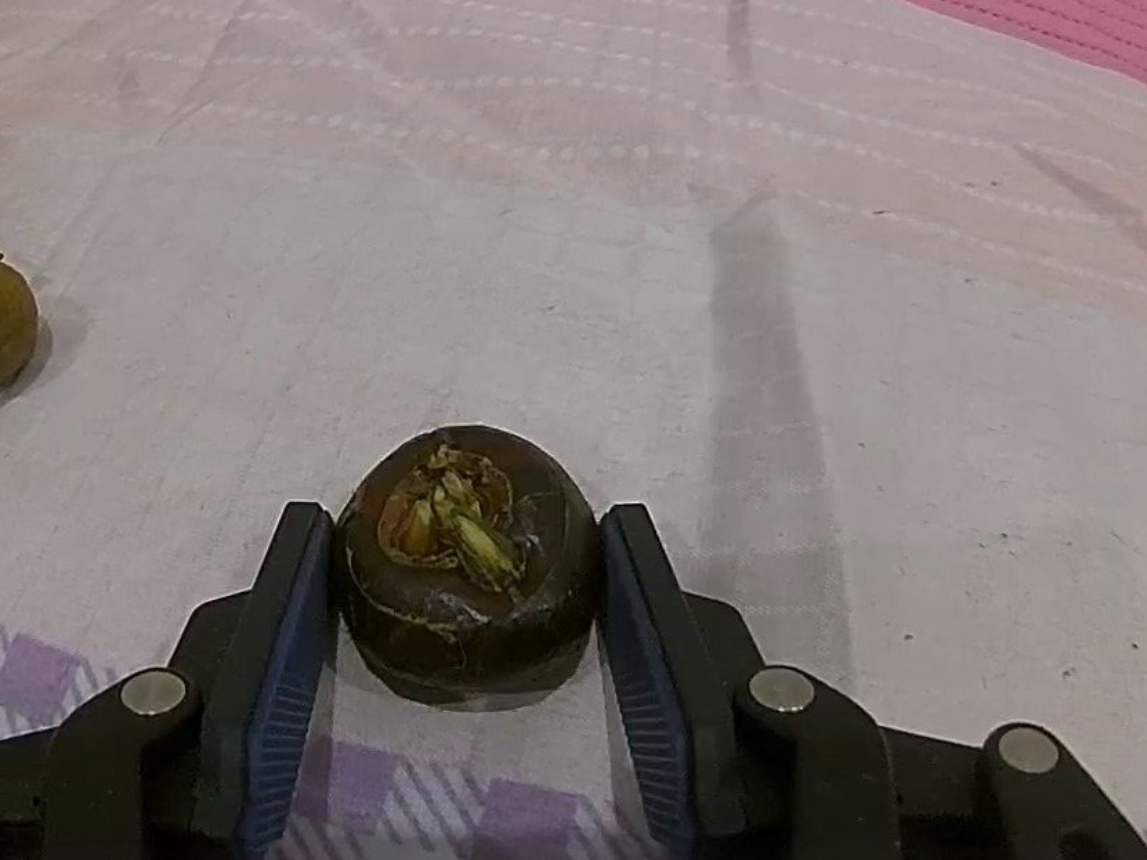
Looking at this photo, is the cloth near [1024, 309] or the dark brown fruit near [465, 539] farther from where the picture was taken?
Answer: cloth
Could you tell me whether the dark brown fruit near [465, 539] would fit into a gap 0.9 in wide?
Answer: no
